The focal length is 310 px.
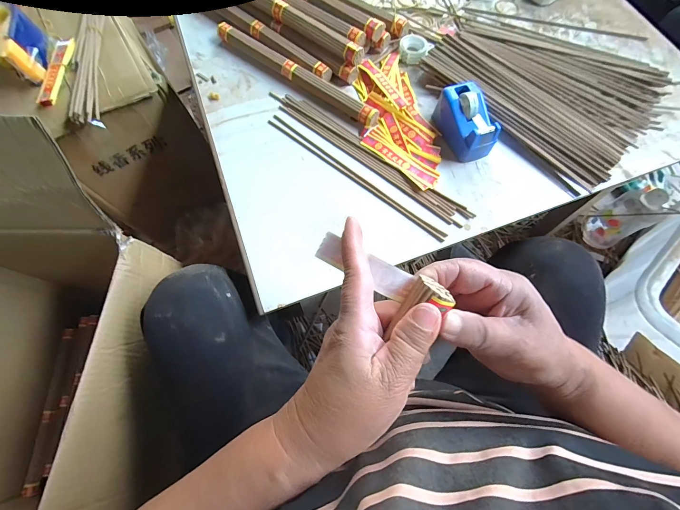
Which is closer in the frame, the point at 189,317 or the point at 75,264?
the point at 189,317

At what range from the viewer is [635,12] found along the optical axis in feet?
1.86

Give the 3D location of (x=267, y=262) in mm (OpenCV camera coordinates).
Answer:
(-93, 10, 407)

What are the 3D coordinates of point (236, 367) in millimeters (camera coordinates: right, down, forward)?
(-119, 130, 363)

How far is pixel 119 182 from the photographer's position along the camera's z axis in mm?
670

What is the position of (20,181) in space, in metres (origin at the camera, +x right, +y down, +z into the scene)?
(-0.380, -0.087, 0.375)

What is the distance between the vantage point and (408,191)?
0.44 meters

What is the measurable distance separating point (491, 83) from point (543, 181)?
0.17 metres

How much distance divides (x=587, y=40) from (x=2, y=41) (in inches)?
38.16

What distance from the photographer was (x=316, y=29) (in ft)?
1.66

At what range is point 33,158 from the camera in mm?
349

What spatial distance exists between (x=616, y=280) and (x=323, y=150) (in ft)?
2.31

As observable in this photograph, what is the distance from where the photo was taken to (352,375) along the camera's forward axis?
16.9 cm

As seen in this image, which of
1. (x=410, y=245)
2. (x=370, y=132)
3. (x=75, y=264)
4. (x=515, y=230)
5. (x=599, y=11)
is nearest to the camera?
(x=410, y=245)

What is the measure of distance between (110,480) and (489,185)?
2.044 ft

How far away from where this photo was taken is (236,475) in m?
0.17

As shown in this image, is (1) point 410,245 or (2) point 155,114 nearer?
(1) point 410,245

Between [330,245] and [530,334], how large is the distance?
0.14 m

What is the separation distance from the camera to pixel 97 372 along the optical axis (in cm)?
38.2

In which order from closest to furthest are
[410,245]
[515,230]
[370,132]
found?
[410,245]
[370,132]
[515,230]

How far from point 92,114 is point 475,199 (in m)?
0.62

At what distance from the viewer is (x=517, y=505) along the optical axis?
0.16 meters

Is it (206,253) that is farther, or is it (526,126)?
(206,253)
